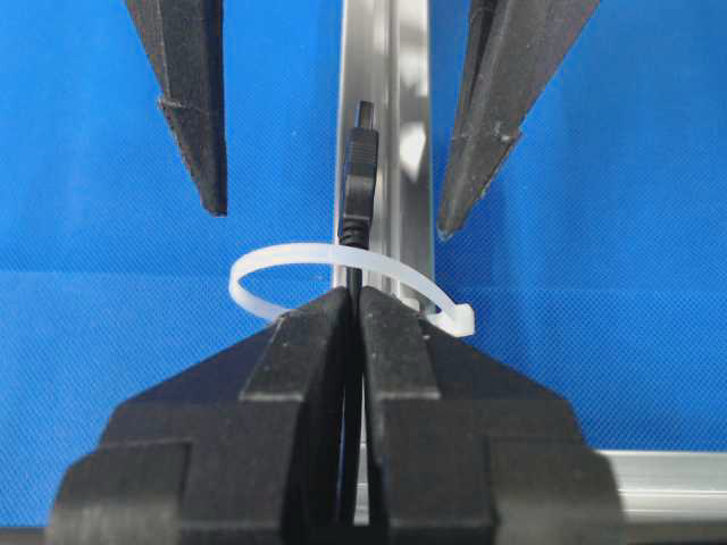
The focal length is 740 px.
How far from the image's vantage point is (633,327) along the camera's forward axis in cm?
23.8

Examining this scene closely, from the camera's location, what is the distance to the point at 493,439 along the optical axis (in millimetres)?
73

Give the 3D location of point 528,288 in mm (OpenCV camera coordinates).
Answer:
(56, 2, 245)

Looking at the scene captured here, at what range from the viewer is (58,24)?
0.970 ft

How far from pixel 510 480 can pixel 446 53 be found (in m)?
0.246

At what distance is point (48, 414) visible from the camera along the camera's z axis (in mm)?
227

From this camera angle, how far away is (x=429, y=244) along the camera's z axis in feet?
0.734

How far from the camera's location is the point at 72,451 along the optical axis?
0.730ft

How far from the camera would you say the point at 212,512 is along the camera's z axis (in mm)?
64

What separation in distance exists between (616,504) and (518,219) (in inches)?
7.83

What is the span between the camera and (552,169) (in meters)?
0.265

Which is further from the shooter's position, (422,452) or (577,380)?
(577,380)

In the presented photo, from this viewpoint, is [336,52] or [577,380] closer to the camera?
[577,380]

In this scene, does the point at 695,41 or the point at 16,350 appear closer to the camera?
the point at 16,350

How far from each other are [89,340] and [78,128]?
86 mm

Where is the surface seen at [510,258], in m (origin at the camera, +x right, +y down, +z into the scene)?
(0.051, -0.008, 0.250)

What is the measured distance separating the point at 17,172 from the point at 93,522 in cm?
23.5

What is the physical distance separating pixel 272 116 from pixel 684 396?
172mm

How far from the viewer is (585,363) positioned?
0.233 metres

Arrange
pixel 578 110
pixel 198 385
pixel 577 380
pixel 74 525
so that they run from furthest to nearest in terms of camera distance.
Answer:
1. pixel 578 110
2. pixel 577 380
3. pixel 198 385
4. pixel 74 525

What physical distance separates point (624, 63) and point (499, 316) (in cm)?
12.0

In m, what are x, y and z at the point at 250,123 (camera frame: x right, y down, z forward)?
(-0.040, -0.059, 0.274)

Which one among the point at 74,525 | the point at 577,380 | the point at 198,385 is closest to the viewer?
the point at 74,525
